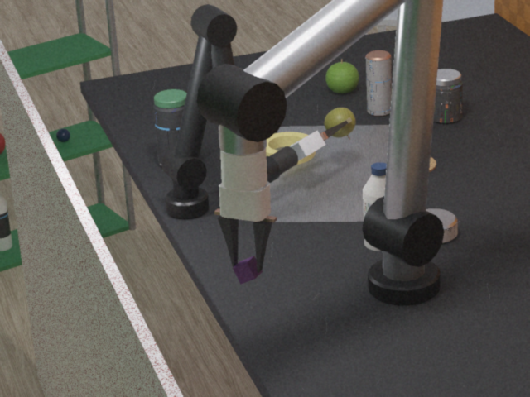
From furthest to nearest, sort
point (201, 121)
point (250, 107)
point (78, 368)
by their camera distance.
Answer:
point (78, 368) → point (201, 121) → point (250, 107)

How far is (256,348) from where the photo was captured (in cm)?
260.6

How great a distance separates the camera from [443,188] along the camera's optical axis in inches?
122.12

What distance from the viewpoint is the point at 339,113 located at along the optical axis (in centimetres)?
314.4

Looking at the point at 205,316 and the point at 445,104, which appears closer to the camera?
the point at 445,104

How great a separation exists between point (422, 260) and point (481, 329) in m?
0.155

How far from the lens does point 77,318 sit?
3056mm

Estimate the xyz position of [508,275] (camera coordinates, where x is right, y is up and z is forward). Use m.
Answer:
(0.418, -0.133, 2.777)

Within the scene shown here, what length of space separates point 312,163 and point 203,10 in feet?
1.476

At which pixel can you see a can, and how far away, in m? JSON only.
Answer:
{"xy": [378, 83], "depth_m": 3.393}

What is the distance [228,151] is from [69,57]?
2112 millimetres

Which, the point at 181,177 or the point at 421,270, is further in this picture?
the point at 181,177

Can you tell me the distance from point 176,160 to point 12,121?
0.649 metres

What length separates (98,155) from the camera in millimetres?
4785

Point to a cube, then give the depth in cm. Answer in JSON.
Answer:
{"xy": [247, 270], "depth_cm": 250.0}

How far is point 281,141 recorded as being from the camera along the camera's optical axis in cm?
331.2

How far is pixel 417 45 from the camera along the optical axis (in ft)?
8.365

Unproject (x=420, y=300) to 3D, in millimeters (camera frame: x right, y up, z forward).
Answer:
(260, -171, 2700)

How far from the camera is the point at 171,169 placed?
3012mm
